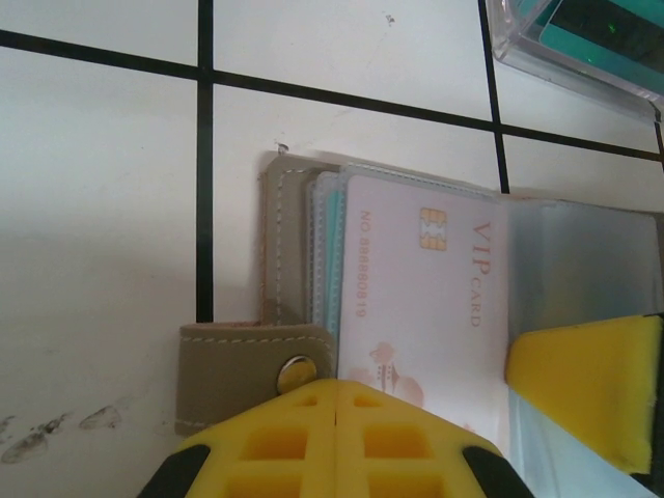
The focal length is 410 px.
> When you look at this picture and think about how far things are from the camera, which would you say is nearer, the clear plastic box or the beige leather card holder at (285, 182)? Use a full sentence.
Depth-wise, of the clear plastic box and the beige leather card holder at (285, 182), the nearer is the beige leather card holder.
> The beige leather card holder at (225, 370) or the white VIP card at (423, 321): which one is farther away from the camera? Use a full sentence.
Of the beige leather card holder at (225, 370) and the white VIP card at (423, 321), the more distant from the viewpoint is the white VIP card.
